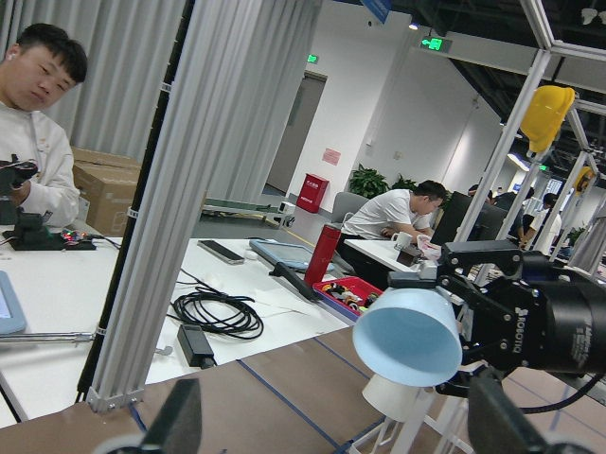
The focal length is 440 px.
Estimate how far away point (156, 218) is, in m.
0.49
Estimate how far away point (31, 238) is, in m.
1.05
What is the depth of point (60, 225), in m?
1.46
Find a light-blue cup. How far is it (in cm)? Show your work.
Pixel: (407, 335)
Edge pixels: (407, 288), (407, 384)
Span in the image = 384 − 288 = 96 px
Real span ≈ 8.4 cm
Distance from the camera = focal length × real span / span in the image = 440 × 8.4 / 96 = 38.5 cm
